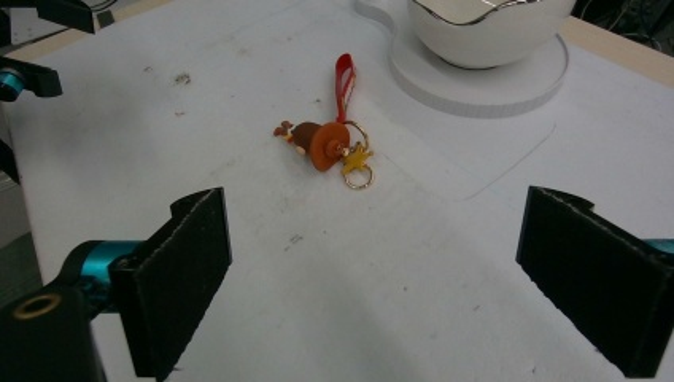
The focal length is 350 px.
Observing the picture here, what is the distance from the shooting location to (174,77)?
375mm

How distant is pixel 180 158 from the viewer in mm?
306

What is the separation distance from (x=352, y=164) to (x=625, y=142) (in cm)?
21.9

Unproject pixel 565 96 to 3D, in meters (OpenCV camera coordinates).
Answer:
(0.204, -0.084, 0.307)

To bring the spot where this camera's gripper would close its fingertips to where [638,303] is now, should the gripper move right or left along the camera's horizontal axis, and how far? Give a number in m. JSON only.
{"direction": "right", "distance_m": 0.047}

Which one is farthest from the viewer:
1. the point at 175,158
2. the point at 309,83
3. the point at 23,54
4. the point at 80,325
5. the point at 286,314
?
the point at 23,54

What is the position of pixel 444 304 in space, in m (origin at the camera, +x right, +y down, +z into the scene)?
(0.067, 0.071, 0.215)

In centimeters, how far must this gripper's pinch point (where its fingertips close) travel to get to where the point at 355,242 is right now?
13.5

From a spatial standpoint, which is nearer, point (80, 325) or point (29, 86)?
point (80, 325)

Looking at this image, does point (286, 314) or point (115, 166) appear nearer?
point (286, 314)

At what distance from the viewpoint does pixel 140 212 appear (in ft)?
0.91

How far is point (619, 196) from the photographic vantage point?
24.6cm

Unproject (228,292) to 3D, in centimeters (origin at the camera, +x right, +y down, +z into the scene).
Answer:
(-7.3, 6.8, 23.2)

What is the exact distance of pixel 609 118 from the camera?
0.944 ft

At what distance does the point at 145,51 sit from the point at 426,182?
14.38 inches

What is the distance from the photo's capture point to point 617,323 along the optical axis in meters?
0.07

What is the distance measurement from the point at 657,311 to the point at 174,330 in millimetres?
89

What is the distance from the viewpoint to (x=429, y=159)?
0.28 meters

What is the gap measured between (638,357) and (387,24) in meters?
0.39

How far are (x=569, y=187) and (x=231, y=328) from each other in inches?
10.17

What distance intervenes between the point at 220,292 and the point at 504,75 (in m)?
0.30

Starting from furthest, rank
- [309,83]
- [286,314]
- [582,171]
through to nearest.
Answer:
[309,83], [582,171], [286,314]

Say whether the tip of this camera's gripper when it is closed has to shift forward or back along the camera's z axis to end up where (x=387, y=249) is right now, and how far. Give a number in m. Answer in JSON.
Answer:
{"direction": "forward", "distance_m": 0.127}

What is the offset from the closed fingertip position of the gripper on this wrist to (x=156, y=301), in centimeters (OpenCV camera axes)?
(-4.2, 1.4, -4.9)

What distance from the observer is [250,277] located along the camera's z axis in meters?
0.24

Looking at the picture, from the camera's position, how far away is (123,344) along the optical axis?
0.22 metres

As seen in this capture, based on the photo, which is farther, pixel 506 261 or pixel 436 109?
pixel 436 109
